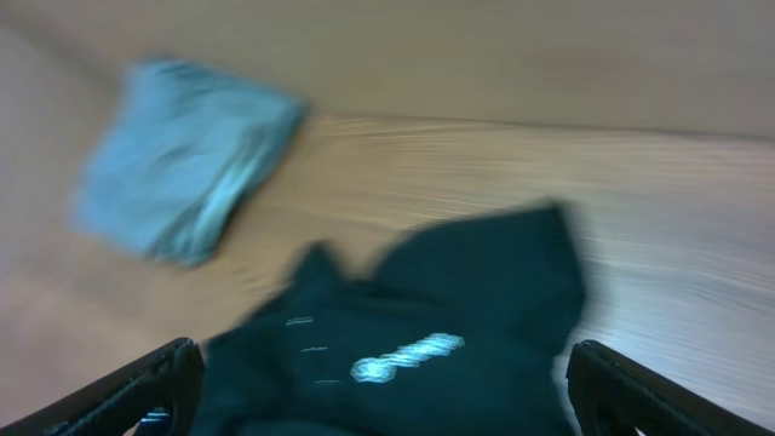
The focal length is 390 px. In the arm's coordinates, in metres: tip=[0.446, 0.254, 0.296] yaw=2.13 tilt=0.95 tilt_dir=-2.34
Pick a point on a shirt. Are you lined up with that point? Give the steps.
Shirt: pixel (472, 291)
Going straight down, the gripper lands at: (489, 407)
Gap right in the picture ≈ -0.005 m
Gap up in the picture ≈ 0.107 m
Picture right, in the arm's axes = (cos(yaw), sin(yaw)) = (cos(2.13), sin(2.13)) = (-0.531, 0.848)
Picture up, in the arm's axes = (-sin(yaw), cos(yaw)) = (-0.848, -0.531)
Move = gap right · picture right + gap up · picture up = -0.005 · (-0.531, 0.848) + 0.107 · (-0.848, -0.531) = (-0.088, -0.061) m
Target = tip + move = (0.446, 0.254) + (-0.088, -0.061) = (0.358, 0.193) m
Distance to move = √((-0.088)² + (-0.061)²) = 0.107 m
Lined up (within 0.02 m)? 0.107 ≥ 0.02, so no
